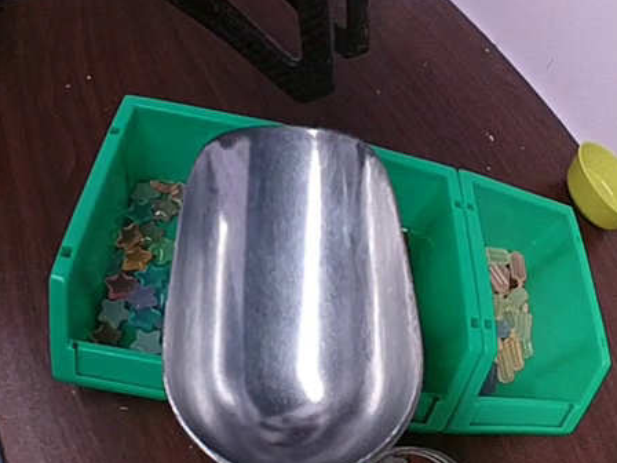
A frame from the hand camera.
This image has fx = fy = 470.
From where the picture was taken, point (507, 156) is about 49.9 cm away.
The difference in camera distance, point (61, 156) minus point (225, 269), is 21.8 cm.
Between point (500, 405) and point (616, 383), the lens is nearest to point (500, 405).
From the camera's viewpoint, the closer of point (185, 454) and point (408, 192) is point (185, 454).
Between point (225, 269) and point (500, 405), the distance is 23.7 cm.
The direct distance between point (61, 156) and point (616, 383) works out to 54.5 cm.
